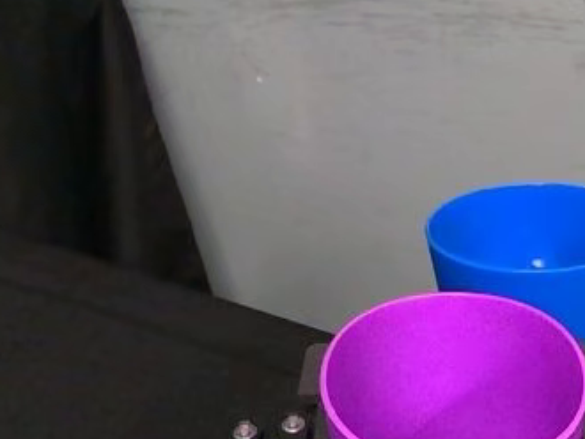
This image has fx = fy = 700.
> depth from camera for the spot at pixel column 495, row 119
Roughly 62.6 centimetres.
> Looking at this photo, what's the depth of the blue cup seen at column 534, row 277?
Depth: 18.5 centimetres.
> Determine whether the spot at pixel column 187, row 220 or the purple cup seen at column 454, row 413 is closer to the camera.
Looks like the purple cup seen at column 454, row 413.
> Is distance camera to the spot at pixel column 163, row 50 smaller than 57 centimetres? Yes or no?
No.
